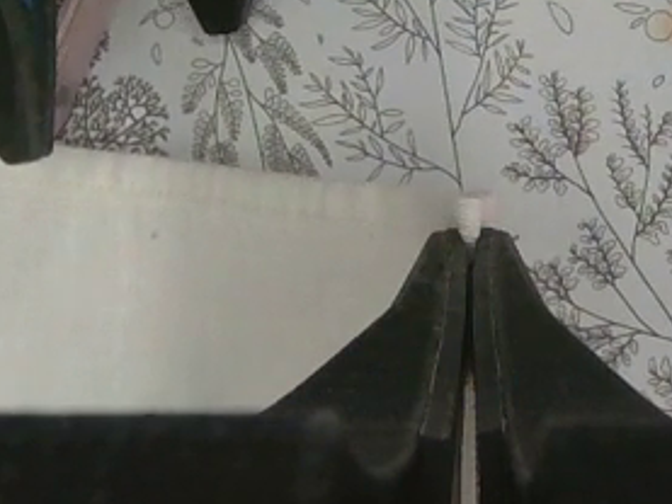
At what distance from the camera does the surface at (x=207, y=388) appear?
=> 259 millimeters
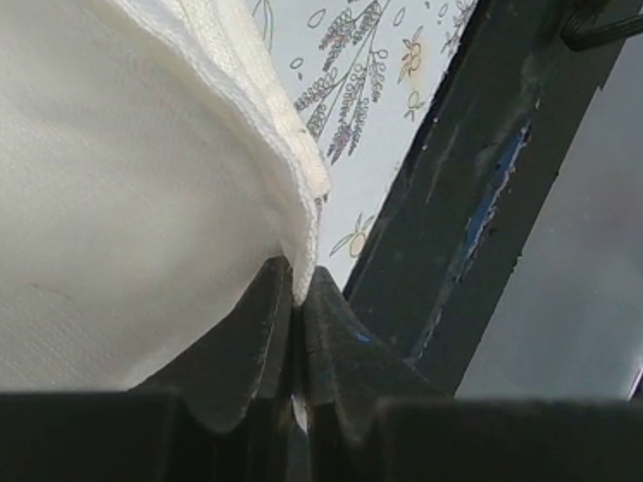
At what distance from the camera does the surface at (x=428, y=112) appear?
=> 235 millimeters
